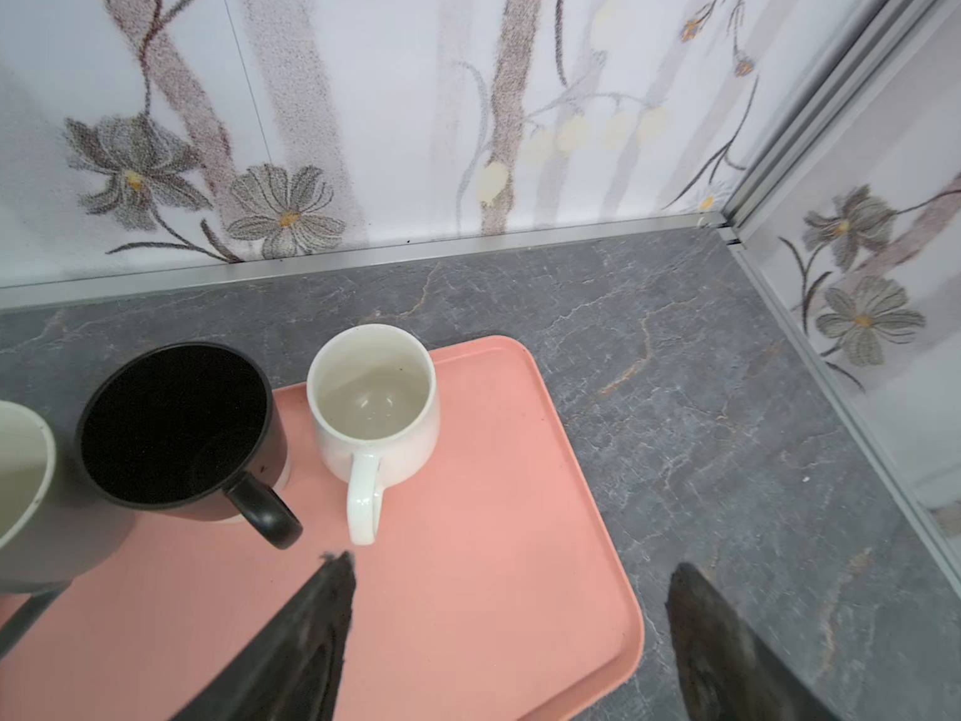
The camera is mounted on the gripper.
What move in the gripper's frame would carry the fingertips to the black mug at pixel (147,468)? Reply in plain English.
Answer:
You'd move 0.213 m left, 0.087 m down and 0.131 m forward.
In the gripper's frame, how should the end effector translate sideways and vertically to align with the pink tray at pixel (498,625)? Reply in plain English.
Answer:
Move 0.006 m left and 0.215 m down.
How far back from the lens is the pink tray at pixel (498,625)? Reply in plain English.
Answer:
0.298 m, roughly.
